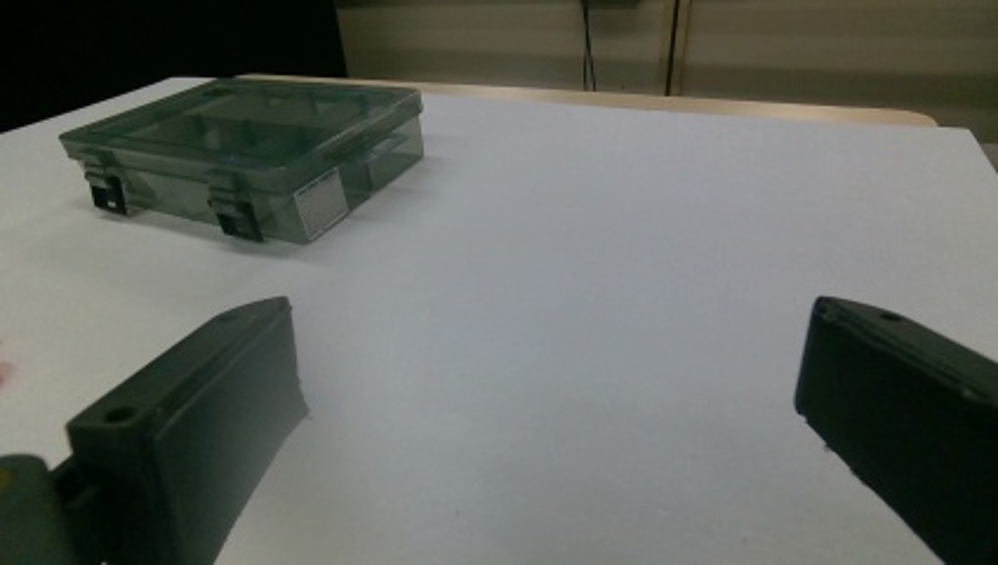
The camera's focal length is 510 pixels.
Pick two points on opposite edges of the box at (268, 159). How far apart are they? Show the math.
Real size ~ 21.6 cm
Edges: (66, 149), (407, 167)
Apparent size = sqrt((407 - 66)**2 + (167 - 149)**2) = 341 px
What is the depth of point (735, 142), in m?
0.341
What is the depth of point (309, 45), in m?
1.272
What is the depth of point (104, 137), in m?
0.320
